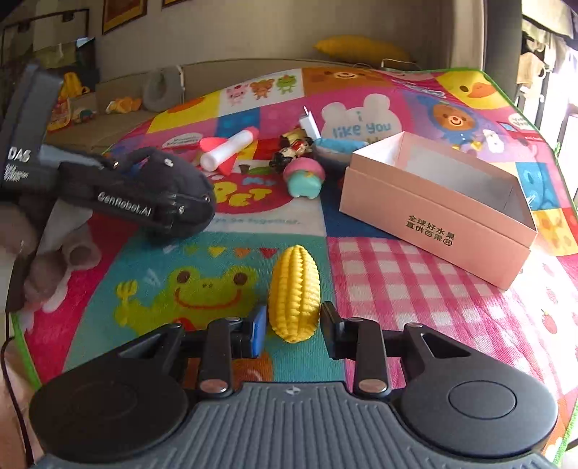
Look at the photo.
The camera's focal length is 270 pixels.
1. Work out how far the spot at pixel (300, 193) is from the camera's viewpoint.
29.8 cm
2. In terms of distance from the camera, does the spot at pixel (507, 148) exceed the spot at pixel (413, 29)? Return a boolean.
false
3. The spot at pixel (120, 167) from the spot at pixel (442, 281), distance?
31.6 cm
